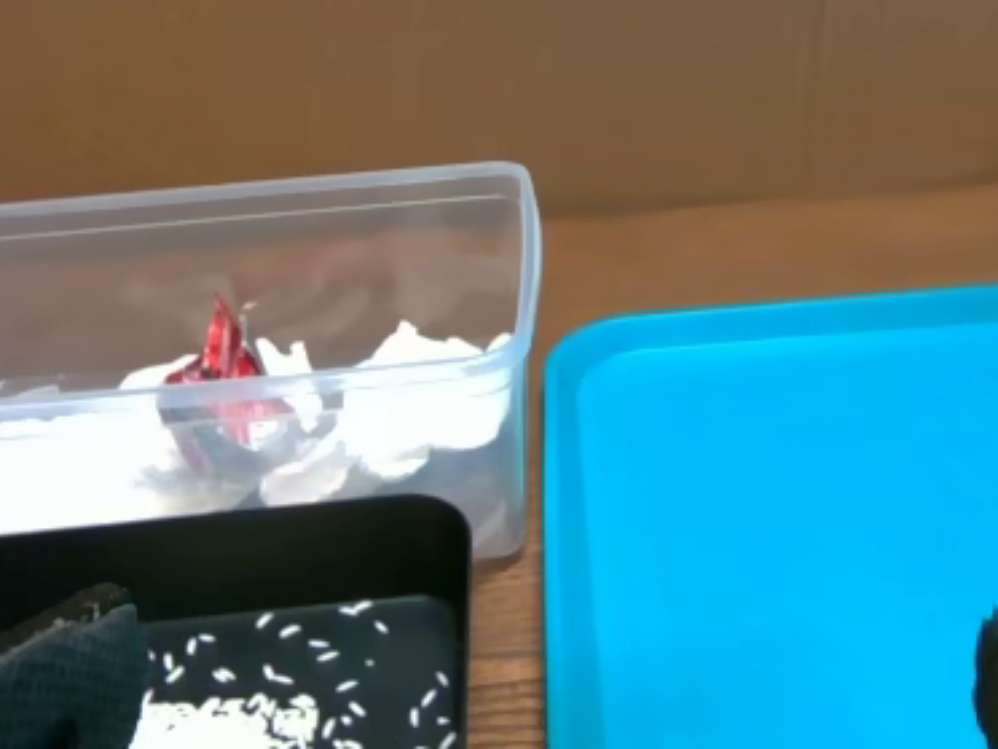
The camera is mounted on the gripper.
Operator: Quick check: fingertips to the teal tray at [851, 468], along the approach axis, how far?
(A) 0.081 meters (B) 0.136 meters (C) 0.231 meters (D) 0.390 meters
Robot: C
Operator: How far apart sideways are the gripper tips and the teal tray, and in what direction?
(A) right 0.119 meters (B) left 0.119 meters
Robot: A
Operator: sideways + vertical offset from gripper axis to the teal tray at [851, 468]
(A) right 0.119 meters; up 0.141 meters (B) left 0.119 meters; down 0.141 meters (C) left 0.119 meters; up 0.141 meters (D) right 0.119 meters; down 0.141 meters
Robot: D
